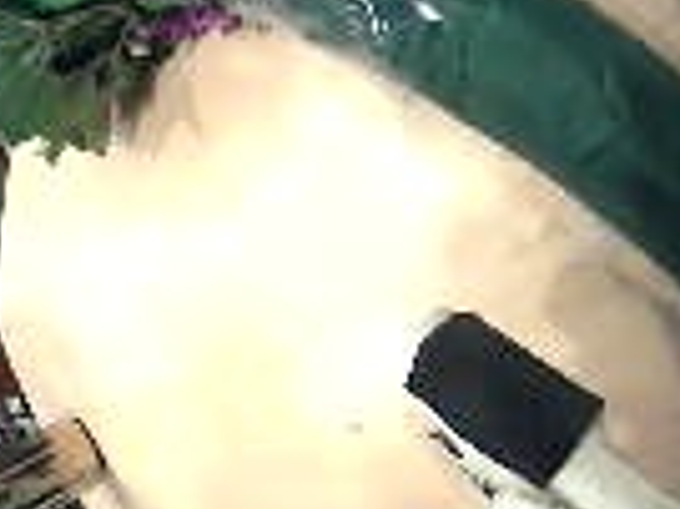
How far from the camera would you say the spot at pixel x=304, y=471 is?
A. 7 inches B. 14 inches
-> A
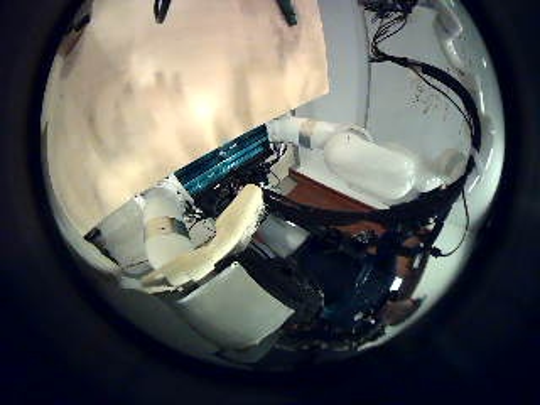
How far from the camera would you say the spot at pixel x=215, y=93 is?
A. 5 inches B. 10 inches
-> B
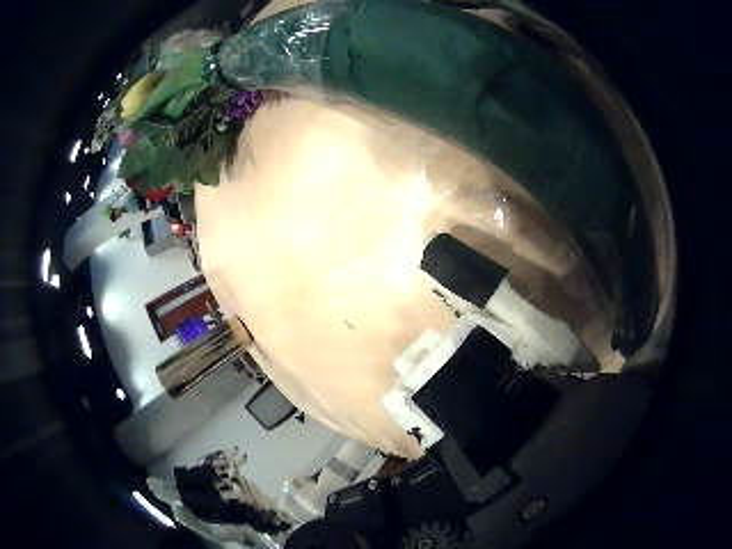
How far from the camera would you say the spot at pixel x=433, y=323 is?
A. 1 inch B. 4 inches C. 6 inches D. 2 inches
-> B
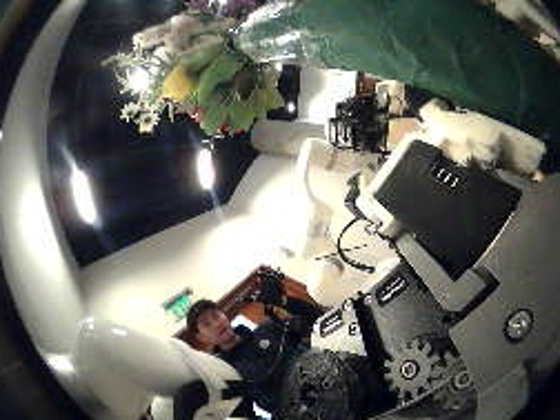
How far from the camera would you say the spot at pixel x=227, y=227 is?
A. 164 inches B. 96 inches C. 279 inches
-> B
